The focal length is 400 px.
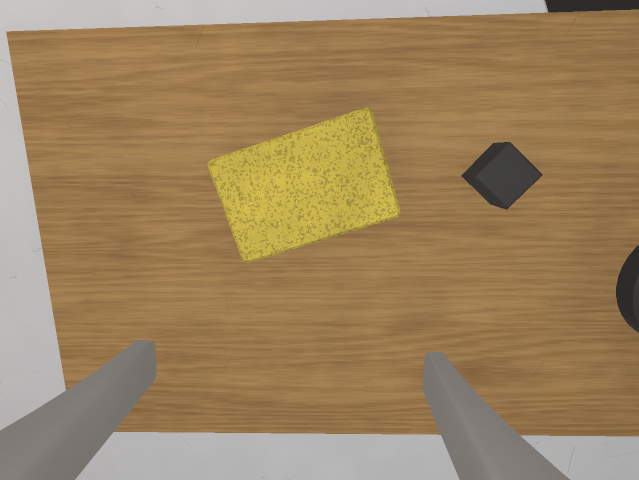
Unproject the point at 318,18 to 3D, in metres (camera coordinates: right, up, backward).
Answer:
(-0.001, 0.148, -0.269)

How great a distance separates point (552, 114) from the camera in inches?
10.75

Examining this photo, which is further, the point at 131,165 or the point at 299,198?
the point at 131,165

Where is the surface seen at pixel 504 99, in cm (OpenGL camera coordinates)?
(12.6, 9.5, -27.2)

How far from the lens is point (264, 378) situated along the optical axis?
1.059 ft

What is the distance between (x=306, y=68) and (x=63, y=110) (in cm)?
17.5

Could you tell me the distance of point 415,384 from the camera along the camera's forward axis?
12.55 inches

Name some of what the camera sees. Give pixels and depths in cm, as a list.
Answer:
- sponge (306, 186): 25.8 cm
- block (502, 174): 25.3 cm

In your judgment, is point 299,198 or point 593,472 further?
point 593,472

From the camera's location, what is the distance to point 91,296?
31.4 centimetres

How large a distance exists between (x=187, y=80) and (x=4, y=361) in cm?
27.5

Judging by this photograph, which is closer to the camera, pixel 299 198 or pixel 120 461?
pixel 299 198

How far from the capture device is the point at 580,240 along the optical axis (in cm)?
29.0

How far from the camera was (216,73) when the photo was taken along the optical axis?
27.6 cm

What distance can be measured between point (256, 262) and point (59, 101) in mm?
179

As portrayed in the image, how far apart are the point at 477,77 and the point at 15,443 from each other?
0.964 feet

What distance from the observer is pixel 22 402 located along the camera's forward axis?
339 millimetres

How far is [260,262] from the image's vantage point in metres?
0.303
